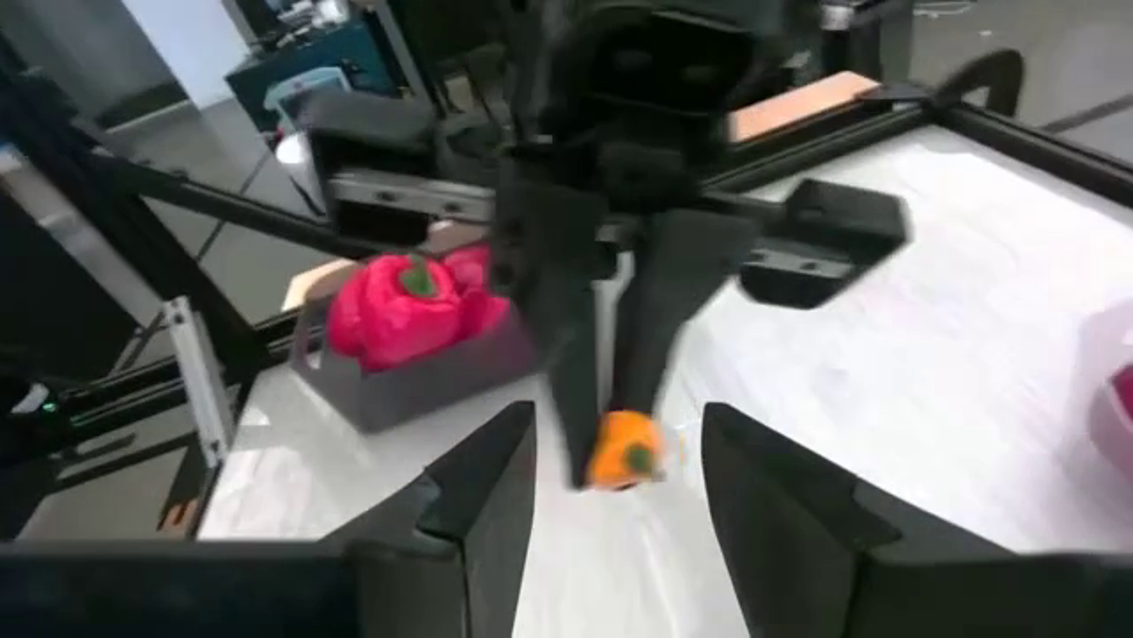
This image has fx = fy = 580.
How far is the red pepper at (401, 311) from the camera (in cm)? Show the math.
Actual size ≈ 6.8 cm
Edge pixels: (362, 311), (459, 311)
Size in pixels = 459 - 362 = 97 px
Depth = focal length × actual size / size in pixels = 580 × 6.8 / 97 = 40.7 cm
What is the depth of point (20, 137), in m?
0.412
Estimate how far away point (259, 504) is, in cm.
43.3
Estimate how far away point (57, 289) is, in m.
2.392
